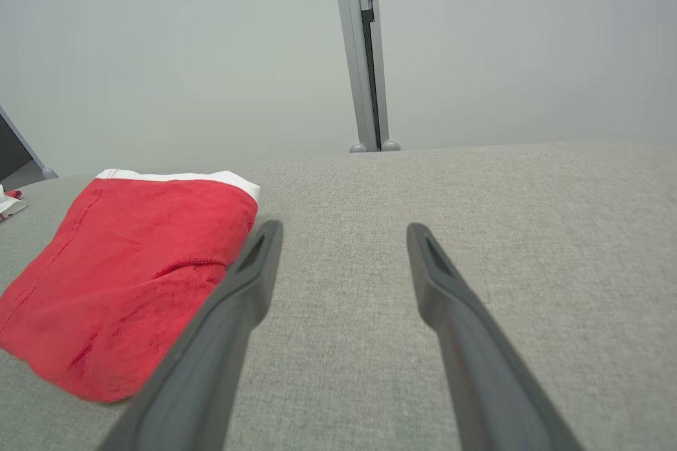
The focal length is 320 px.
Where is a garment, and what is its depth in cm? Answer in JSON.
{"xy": [94, 310], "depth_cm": 16.9}
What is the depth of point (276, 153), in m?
0.726
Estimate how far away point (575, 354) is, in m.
0.155
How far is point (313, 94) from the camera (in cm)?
63.5
